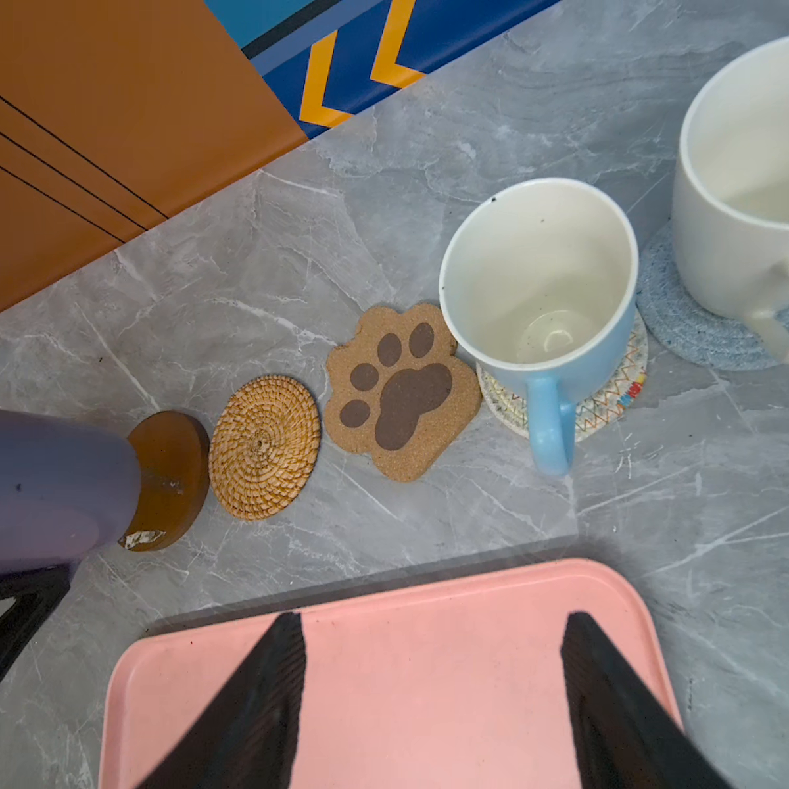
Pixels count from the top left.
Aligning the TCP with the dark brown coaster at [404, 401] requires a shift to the left.
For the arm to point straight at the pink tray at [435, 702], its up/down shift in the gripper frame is 178 mm down.
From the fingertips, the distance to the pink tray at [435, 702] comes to 198 mm.
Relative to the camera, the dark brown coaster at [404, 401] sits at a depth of 310 mm.
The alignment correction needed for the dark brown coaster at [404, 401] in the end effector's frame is 22 mm to the left and 63 mm down.
